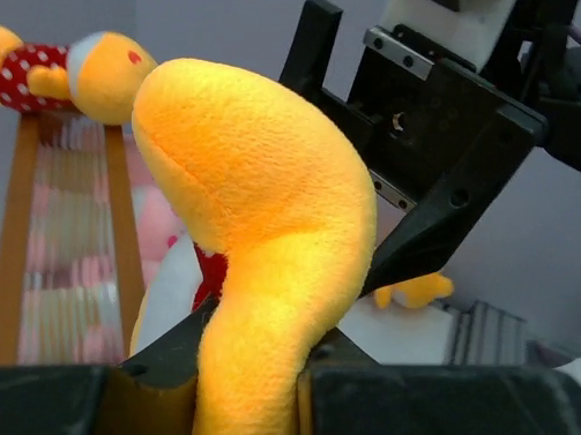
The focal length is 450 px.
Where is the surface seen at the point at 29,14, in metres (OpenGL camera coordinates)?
(-0.355, 0.276, -0.612)

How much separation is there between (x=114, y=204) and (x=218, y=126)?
34.7 cm

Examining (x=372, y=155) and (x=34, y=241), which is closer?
(x=372, y=155)

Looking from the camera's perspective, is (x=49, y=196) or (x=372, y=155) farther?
(x=49, y=196)

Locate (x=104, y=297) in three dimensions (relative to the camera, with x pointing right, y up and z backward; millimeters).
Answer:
(-145, -62, -346)

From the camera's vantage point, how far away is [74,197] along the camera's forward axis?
429mm

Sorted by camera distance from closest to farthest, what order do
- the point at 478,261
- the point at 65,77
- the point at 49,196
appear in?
the point at 49,196 → the point at 65,77 → the point at 478,261

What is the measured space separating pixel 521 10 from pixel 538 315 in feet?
2.230

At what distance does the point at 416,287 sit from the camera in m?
0.726

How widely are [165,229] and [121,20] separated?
1.560 ft

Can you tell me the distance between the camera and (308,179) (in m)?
0.091

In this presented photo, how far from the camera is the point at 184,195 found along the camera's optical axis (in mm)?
98

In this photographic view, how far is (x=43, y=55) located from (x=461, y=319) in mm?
735

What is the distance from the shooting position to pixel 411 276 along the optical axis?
0.254 m

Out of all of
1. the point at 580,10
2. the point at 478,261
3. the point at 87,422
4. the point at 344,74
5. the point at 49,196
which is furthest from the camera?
the point at 478,261

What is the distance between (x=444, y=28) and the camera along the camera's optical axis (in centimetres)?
22.8

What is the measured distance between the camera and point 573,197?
2.151 feet

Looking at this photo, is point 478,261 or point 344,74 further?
point 478,261

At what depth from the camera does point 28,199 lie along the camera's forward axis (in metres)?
0.388

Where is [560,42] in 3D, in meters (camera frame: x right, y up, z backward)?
(0.147, 0.096, -0.250)

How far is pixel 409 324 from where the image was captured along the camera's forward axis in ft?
2.455

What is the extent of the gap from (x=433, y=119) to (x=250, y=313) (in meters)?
0.194

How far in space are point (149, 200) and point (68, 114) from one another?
0.474 ft
